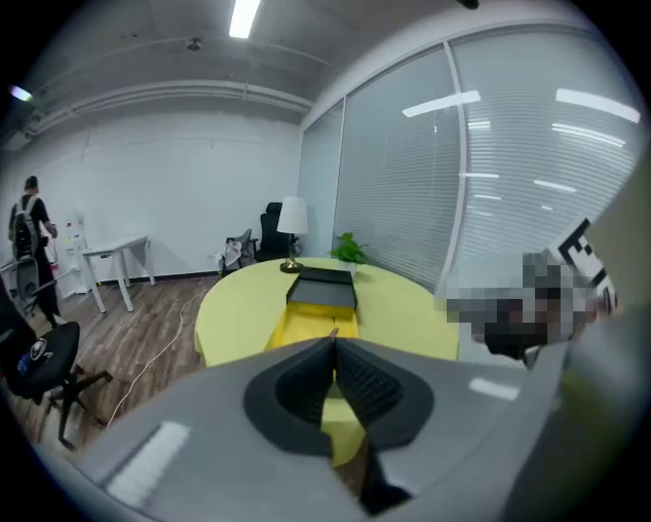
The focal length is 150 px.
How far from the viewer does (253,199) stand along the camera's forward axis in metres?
2.247

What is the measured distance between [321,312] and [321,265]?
501mm

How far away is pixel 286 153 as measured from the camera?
2276 millimetres

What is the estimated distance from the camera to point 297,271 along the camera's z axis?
807 millimetres

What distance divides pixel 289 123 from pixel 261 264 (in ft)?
8.890

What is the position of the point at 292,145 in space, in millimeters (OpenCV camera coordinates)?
(-578, -1990, 2269)

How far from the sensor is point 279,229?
74.8 cm

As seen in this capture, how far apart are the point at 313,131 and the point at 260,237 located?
1.851 m

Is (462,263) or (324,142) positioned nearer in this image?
(462,263)

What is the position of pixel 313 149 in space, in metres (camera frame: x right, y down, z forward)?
(-0.165, -1.526, 1.843)

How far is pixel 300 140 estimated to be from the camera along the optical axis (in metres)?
2.283

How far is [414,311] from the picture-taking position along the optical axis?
526 millimetres

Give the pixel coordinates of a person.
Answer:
(27, 229)

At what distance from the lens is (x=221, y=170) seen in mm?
1884

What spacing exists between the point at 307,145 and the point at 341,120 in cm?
86.7

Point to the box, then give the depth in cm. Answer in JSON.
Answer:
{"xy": [309, 325], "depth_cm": 41.7}

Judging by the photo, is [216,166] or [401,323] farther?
[216,166]

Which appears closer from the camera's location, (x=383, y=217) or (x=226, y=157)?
(x=383, y=217)

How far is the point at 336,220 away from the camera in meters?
1.531
